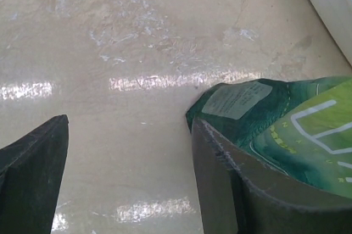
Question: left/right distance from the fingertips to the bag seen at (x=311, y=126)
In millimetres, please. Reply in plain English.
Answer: The off-center distance of the bag seen at (x=311, y=126) from the gripper centerline is 103 mm right.

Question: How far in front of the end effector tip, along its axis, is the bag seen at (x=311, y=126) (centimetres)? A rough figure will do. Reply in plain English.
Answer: Only counting the approach direction, the bag seen at (x=311, y=126) is forward of the fingertip plane by 2 cm.

